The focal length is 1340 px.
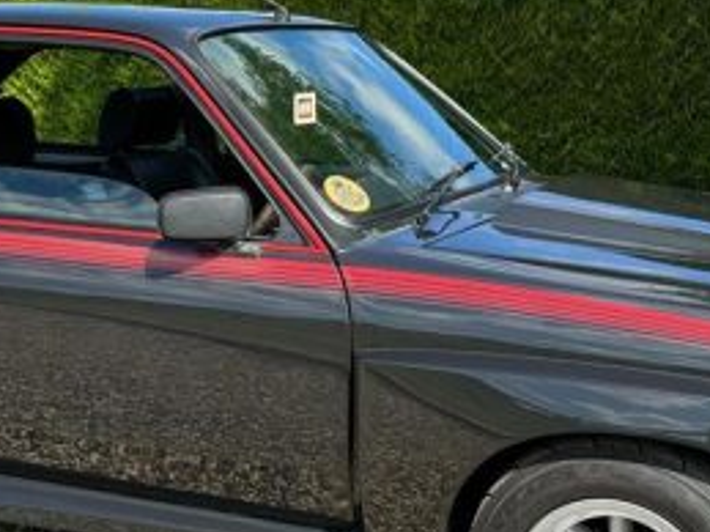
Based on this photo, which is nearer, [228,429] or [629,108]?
[228,429]

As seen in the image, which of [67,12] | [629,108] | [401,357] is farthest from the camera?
[629,108]

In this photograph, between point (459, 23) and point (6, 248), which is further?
point (459, 23)

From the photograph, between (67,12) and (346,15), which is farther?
(346,15)

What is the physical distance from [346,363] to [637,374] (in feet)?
2.25

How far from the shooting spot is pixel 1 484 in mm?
3653

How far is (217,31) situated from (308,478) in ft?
4.20

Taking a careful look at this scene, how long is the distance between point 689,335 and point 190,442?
50.1 inches

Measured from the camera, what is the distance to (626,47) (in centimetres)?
948

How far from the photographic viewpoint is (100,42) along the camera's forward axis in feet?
11.9

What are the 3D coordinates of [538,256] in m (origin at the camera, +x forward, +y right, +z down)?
(3.29, 0.45, -0.02)

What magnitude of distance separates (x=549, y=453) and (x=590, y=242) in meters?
0.63

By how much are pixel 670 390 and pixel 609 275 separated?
38cm

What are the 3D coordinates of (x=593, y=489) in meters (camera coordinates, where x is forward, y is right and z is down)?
(2.99, 0.53, 0.50)

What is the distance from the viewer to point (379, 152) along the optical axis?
3.75 m

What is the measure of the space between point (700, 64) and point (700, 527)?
6.88m

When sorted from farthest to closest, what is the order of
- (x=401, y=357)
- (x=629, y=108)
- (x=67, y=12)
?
(x=629, y=108)
(x=67, y=12)
(x=401, y=357)

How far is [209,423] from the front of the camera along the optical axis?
11.1 ft

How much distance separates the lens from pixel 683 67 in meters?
9.36

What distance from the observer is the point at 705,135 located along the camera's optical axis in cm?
941

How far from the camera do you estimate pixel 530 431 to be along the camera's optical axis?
304 cm

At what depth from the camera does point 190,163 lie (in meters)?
3.73

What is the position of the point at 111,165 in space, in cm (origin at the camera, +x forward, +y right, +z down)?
(377, -69, -28)
